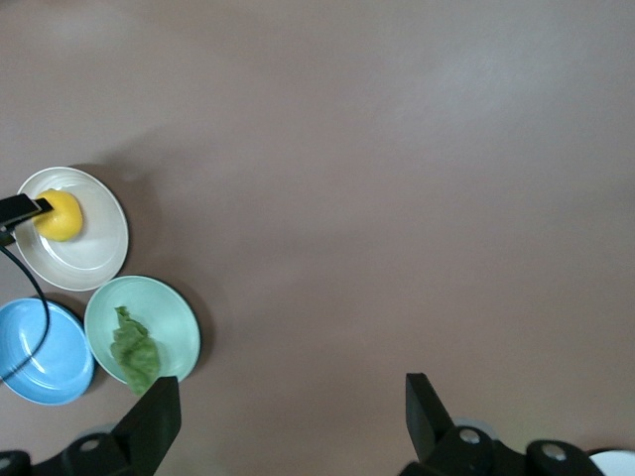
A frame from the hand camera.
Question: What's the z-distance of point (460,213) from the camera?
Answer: 53.9 cm

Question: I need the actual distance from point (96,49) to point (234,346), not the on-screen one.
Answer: 50.1 cm

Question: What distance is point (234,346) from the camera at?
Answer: 63.6 cm

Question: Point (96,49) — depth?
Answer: 56.0 cm

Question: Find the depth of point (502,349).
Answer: 57.0 cm

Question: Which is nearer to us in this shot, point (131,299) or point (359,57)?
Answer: point (359,57)

